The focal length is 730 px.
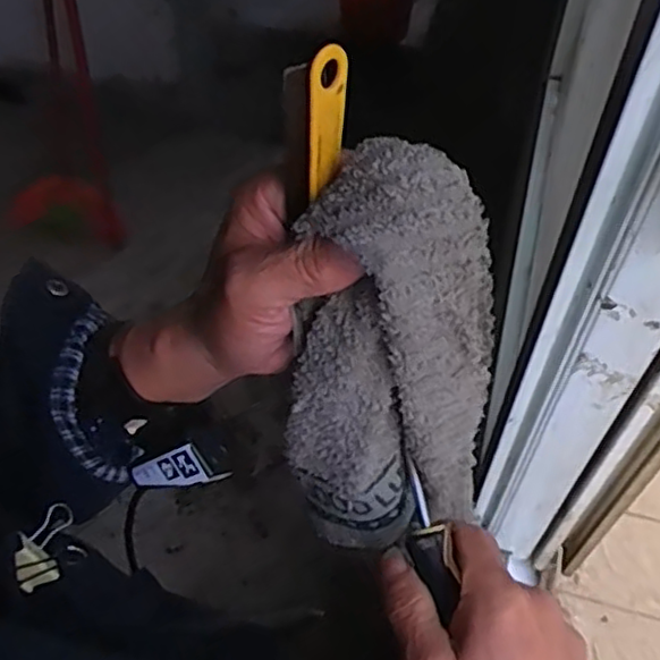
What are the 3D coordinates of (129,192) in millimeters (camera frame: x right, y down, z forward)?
(-650, -447, 2351)

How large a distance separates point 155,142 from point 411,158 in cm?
213.2

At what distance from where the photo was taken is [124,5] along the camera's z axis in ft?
6.432

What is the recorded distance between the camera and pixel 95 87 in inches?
85.37

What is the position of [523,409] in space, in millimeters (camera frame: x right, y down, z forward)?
(132, 55, 498)

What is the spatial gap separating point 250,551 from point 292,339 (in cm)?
126.7

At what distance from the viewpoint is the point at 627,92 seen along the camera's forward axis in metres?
0.297

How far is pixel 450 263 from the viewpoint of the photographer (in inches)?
11.29

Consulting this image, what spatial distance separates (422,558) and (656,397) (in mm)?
169

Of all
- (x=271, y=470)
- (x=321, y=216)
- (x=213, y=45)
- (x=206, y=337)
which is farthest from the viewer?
(x=213, y=45)

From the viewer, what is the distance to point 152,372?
37.5 centimetres

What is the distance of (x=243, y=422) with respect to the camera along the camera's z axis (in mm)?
1581

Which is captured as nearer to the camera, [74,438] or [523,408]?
[74,438]

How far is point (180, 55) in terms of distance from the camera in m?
2.082

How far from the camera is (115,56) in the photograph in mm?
2108

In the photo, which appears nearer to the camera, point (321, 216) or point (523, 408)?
point (321, 216)

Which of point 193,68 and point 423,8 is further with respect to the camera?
point 423,8

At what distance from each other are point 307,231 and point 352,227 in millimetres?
27

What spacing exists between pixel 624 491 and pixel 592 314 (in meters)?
0.198

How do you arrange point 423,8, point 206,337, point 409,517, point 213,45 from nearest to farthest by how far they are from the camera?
1. point 206,337
2. point 409,517
3. point 213,45
4. point 423,8

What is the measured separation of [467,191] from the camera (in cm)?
28.1

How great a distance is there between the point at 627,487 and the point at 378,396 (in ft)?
0.941

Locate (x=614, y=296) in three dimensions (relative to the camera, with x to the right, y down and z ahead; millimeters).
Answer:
(149, -18, 384)
